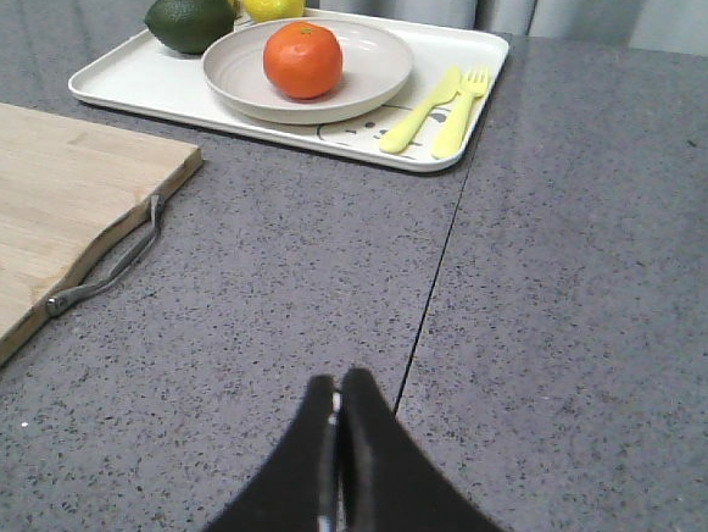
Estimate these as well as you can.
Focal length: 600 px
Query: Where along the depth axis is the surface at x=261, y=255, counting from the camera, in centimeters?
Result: Roughly 39.9 centimeters.
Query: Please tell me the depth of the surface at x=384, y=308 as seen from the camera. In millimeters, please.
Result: About 365 millimeters.
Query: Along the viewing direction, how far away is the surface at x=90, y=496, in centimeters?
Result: The camera is 27.6 centimeters from the surface at x=90, y=496.
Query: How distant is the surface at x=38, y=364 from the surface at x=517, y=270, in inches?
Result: Best guess: 11.4 inches.
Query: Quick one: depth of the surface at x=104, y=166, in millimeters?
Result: Close to 448 millimeters.
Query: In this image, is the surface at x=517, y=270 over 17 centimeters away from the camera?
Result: yes
